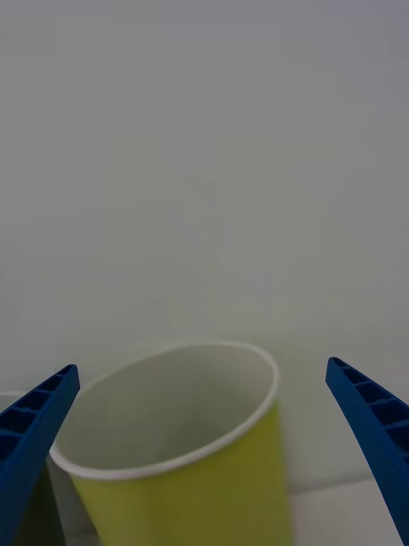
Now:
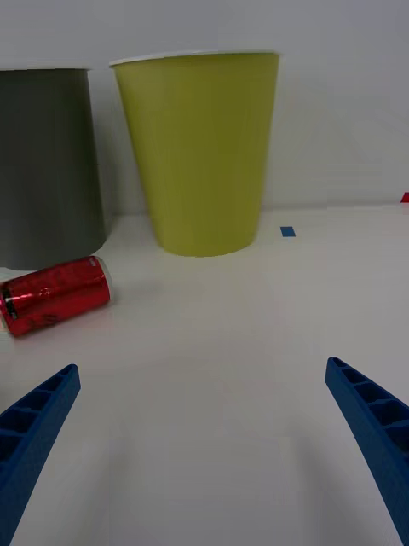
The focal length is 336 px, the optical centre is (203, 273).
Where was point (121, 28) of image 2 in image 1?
[79, 335]
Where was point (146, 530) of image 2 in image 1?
out of view
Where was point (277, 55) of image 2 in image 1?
[276, 404]
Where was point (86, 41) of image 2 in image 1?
[40, 353]
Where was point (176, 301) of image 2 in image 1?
out of view
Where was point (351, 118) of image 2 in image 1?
[379, 373]
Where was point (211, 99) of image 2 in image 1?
[191, 510]
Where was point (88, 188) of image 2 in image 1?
out of view
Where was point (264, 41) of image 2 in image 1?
[250, 317]
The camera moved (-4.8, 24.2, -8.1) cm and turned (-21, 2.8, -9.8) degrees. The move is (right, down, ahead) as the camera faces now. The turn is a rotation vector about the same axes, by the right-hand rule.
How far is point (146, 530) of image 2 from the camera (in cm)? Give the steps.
Same point in image 1: out of view, so can't triangulate
Depth by eye ≈ 17.8 cm
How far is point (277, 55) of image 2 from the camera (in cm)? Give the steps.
Same point in image 1: (276, 404)
Lens distortion: small
Corrected for the turn = (276, 404) rotated by (21, -2.8, 9.8) degrees = (243, 283)
Parallax in y = 283 − 55 = 228 px
Pixels from centre = 283 − 273 = 10 px
Depth = (focal length × move down − pixels from centre × move ahead) / parallax = (336 × 24.2 − 10 × (-8.1)) / 228 = (8131.2 − (-81)) / 228 = 8212.2 / 228 = 36.0 cm
